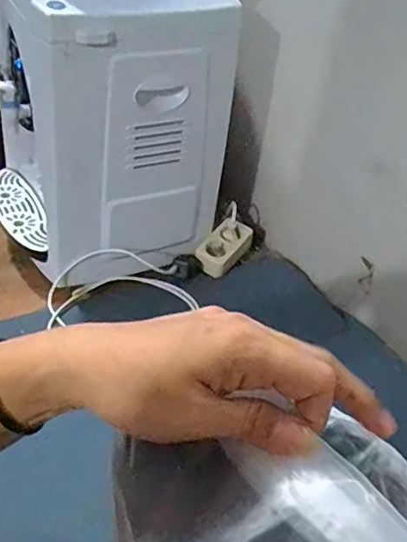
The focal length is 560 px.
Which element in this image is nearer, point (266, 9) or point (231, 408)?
point (231, 408)

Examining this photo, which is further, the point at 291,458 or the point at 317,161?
the point at 317,161

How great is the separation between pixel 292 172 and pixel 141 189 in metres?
0.292

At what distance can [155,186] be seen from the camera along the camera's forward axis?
841 millimetres

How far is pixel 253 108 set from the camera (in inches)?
38.57

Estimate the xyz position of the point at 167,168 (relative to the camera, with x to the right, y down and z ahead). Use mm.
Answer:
(-54, -151, 832)

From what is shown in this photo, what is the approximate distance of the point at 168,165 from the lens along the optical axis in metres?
0.828

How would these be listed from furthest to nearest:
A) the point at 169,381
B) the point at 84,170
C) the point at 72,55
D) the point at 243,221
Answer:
the point at 243,221 > the point at 84,170 > the point at 72,55 > the point at 169,381

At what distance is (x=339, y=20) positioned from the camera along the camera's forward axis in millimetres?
786

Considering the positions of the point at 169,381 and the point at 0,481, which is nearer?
the point at 169,381

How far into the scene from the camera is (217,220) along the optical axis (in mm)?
958

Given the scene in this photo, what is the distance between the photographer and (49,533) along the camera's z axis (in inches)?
21.48

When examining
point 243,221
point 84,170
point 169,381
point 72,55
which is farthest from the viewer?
point 243,221

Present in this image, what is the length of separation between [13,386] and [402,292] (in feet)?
2.080

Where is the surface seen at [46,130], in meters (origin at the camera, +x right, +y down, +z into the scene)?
(-0.216, -0.195, 0.767)

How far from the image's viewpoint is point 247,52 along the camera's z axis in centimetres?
95.3

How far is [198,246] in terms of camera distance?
3.137 feet

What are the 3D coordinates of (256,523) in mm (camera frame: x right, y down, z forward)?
(22, 106, 238)

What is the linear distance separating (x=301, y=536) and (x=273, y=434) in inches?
1.64

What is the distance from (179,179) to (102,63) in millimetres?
221

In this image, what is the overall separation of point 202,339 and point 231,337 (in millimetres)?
13

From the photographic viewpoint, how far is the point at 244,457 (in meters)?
0.250

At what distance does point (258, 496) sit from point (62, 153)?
63.8 centimetres
